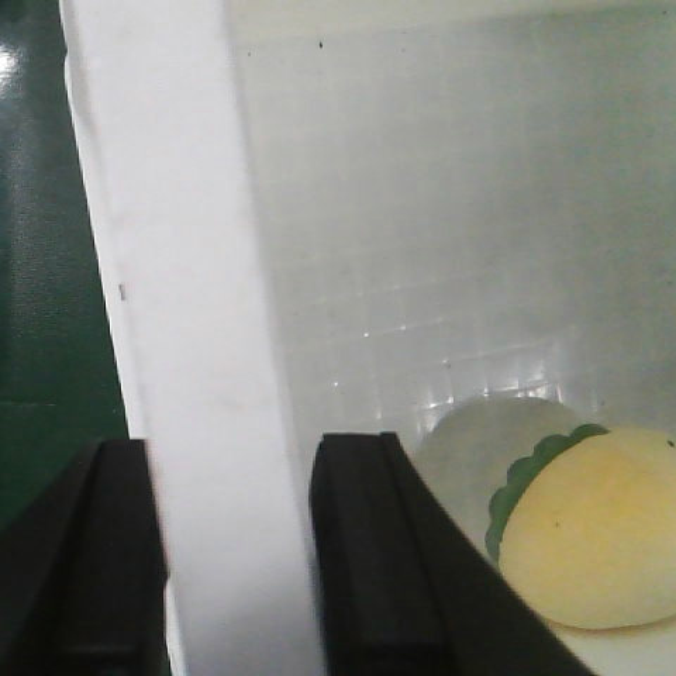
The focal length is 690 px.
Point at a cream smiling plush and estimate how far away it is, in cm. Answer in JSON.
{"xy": [599, 534], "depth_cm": 23.6}
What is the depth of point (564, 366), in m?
0.321
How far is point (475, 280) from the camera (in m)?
0.319
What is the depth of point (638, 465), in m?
0.243
